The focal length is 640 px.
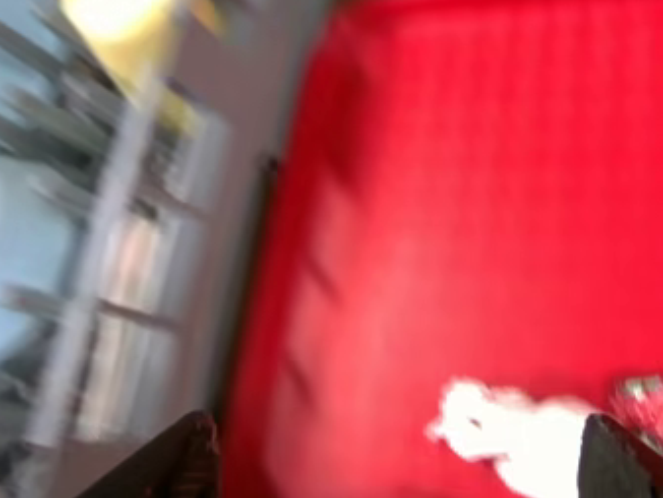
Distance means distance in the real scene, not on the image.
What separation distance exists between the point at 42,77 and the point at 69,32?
3.5 cm

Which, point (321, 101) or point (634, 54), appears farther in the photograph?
point (321, 101)

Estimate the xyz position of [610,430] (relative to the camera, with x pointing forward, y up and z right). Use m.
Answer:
(0.083, -0.024, 0.037)

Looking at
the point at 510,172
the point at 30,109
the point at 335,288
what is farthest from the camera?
the point at 30,109

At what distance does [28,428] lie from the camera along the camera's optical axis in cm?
31.4

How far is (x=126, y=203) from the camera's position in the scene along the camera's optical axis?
0.271 m

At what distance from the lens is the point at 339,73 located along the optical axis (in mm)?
362

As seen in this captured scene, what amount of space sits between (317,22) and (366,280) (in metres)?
0.162

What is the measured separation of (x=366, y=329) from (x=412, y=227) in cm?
5.4

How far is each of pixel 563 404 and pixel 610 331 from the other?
0.044 metres

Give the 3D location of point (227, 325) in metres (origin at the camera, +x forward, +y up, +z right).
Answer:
(0.324, -0.037, -0.050)

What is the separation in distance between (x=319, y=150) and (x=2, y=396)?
0.208 metres

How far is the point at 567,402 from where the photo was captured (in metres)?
0.255

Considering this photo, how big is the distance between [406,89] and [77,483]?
236 mm

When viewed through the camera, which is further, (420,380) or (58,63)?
(58,63)

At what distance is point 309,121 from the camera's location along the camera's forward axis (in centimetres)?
35.5

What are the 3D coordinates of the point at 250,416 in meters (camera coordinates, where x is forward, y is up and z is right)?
(0.316, -0.079, -0.037)

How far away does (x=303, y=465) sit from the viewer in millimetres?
301

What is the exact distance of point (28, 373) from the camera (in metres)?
0.362

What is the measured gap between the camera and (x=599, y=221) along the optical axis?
272mm

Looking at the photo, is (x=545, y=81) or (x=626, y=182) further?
(x=545, y=81)

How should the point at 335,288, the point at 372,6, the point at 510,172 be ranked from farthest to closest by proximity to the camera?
1. the point at 372,6
2. the point at 335,288
3. the point at 510,172

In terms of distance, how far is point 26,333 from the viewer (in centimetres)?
34.8
